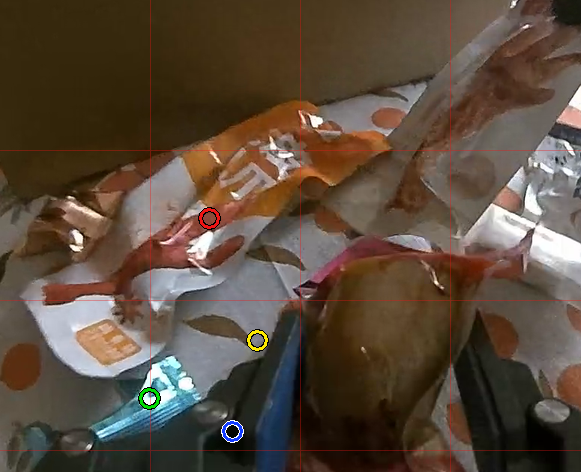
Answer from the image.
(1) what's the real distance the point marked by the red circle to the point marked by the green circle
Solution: 7.2cm
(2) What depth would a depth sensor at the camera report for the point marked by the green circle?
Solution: 13.0cm
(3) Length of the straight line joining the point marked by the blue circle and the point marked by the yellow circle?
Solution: 8.0cm
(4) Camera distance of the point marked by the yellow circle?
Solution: 15.8cm
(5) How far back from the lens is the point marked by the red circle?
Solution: 17.5cm
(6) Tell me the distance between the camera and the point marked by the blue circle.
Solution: 7.8cm
